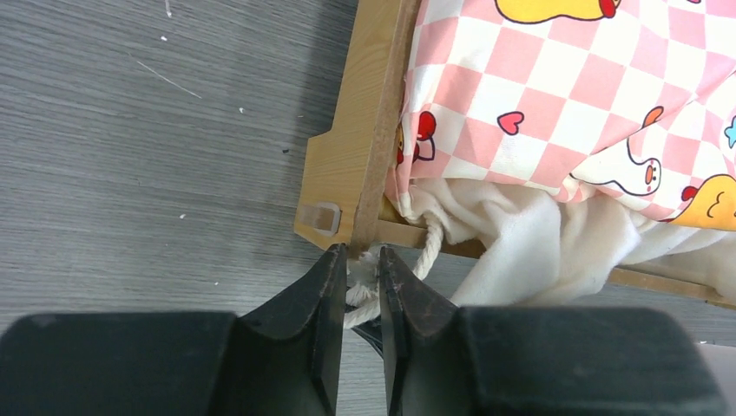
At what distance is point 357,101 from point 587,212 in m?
0.123

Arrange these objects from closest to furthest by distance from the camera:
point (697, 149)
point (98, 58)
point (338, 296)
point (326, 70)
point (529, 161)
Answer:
point (338, 296) → point (529, 161) → point (697, 149) → point (98, 58) → point (326, 70)

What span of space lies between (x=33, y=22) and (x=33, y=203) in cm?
9.2

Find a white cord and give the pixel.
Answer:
(427, 251)

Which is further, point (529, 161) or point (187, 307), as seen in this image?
point (187, 307)

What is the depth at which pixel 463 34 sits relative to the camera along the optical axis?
13.1 cm

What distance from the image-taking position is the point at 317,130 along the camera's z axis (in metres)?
0.246

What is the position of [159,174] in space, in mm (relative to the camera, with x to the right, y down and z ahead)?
(-120, -21, 214)

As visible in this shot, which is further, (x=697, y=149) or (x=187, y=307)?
(x=187, y=307)

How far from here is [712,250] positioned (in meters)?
0.243

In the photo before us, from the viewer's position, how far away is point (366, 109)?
15.5cm

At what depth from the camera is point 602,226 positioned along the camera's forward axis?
0.176 m

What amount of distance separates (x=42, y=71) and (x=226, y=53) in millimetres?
92

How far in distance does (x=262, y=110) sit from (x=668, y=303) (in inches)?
17.70

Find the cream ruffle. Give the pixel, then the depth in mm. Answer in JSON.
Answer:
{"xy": [529, 251], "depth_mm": 151}

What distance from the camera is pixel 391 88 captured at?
5.74 inches

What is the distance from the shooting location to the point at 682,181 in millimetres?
169

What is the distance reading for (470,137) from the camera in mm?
143

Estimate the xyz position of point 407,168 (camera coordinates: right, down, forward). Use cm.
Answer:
(1.6, -1.7, 15.4)
